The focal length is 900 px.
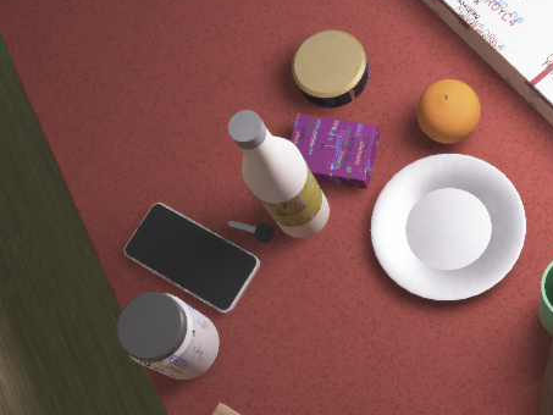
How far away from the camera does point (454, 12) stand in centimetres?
98.6

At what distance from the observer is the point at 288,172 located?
852mm

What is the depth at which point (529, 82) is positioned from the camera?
3.068 ft

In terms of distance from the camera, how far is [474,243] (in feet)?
3.075

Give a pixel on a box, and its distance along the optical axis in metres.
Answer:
(337, 149), 0.986 metres

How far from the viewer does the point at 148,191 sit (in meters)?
1.056

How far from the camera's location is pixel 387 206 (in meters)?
0.965

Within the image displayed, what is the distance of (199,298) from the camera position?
3.245 ft

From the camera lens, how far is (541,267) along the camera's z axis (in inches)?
36.03

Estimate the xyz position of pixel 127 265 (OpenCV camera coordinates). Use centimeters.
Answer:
(-16.6, 6.5, 103.1)
